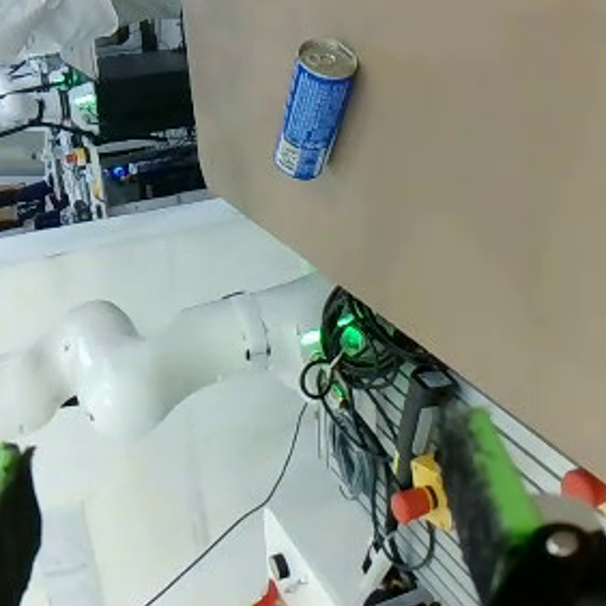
[request] How wide is the can, for grasping purposes? Give it in metres. Digits only.
[reply] 0.051
[request] The can — real length? Give it in metres. Digits only.
[reply] 0.133
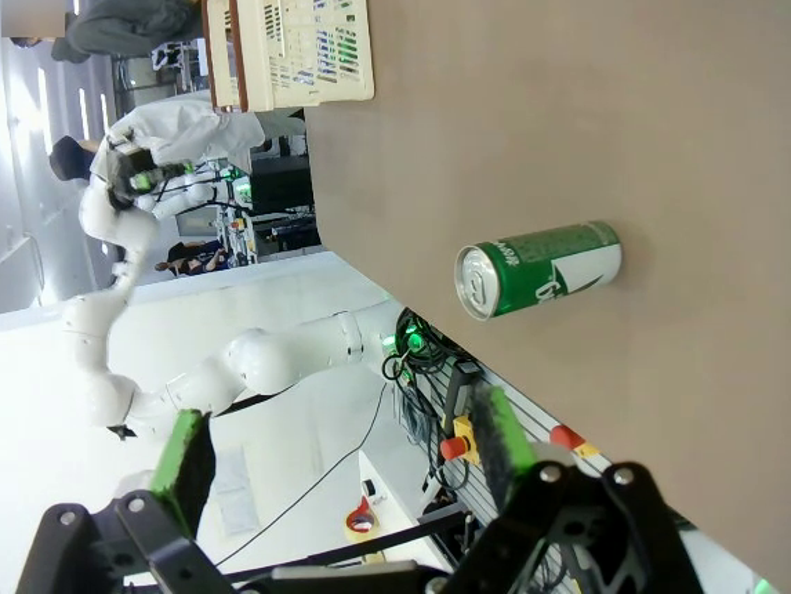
[request] How wide is the green drink can, for grasping purposes? Give it in metres. Digits only.
[reply] 0.048
